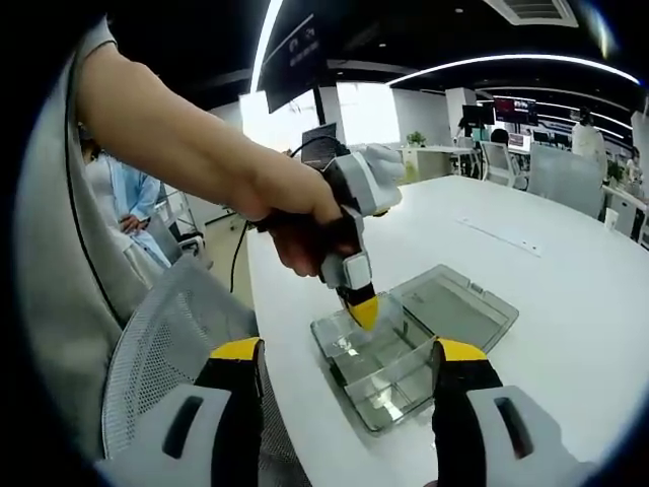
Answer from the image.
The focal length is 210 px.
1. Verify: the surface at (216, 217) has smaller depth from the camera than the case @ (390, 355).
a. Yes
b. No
b
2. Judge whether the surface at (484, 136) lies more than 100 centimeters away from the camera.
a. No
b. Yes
b
